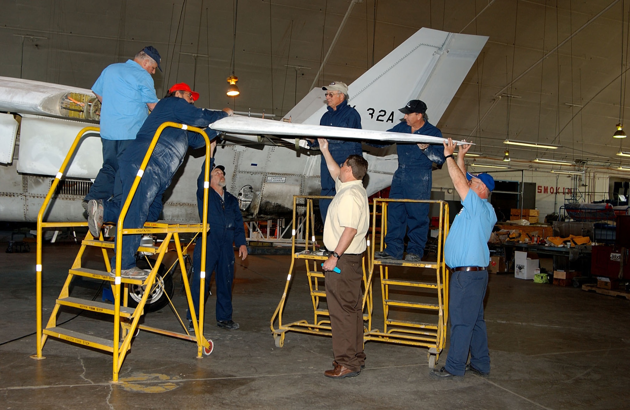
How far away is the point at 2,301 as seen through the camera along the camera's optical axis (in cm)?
702

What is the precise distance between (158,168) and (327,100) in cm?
217

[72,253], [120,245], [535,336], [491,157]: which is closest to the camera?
[120,245]

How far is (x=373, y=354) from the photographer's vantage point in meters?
5.23

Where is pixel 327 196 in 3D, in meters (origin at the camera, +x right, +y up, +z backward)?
(0.15, 0.11, -5.48)

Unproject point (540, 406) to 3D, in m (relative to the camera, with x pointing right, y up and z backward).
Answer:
(1.93, -1.72, -3.88)

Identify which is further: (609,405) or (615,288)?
(615,288)

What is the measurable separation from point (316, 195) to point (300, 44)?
470 inches

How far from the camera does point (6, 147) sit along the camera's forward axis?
22.7 feet

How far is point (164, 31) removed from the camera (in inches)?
698

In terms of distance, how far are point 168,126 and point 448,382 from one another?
144 inches

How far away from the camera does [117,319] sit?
3.89 metres

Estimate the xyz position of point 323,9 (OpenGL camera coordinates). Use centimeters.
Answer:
(33, 775, -1800)

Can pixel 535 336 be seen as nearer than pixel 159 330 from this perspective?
No

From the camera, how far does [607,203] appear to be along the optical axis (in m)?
16.2

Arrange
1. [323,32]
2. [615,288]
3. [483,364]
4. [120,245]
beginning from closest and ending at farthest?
[120,245]
[483,364]
[615,288]
[323,32]

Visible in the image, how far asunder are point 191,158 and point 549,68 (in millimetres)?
21654

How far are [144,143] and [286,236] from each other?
480 inches

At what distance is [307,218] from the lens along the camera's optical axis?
514 centimetres

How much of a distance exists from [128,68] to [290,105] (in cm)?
1748

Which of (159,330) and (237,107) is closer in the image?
(159,330)

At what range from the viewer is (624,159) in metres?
32.7

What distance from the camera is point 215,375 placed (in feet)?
13.9
